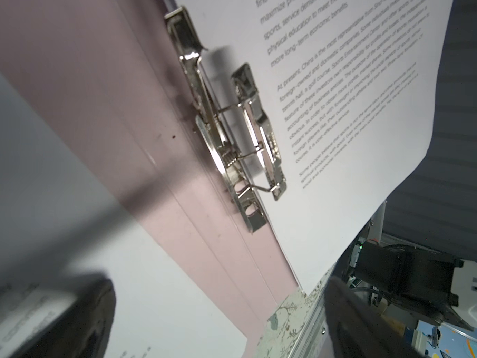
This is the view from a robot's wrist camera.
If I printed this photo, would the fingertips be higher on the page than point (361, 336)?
Yes.
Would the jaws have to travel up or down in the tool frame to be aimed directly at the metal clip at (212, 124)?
up
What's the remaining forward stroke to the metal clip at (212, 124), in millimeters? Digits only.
39
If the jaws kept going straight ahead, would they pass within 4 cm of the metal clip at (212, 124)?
No.
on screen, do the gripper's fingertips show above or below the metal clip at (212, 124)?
Below.
